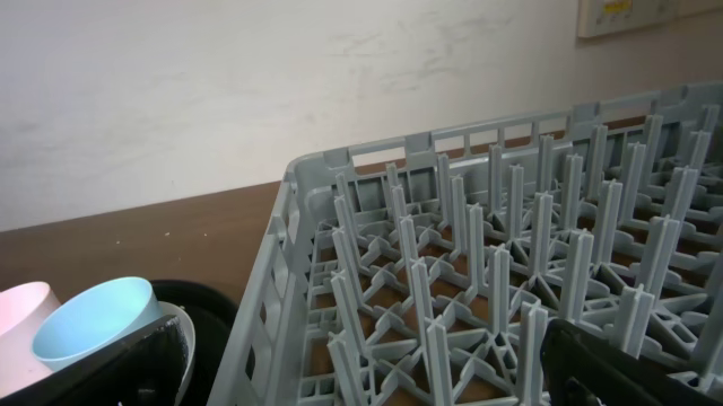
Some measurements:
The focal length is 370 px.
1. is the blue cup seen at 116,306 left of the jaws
yep
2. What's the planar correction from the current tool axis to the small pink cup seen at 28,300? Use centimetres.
Go 27.3 centimetres to the left and 12.7 centimetres down.
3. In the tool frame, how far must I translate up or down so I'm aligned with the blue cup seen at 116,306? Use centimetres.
The TCP, moving up or down in the gripper frame to center on the blue cup seen at 116,306, needs to go 12.2 centimetres down.
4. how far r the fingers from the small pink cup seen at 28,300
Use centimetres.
It measures 34.3 centimetres.
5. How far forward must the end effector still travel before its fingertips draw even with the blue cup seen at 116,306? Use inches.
About 6.0 inches.
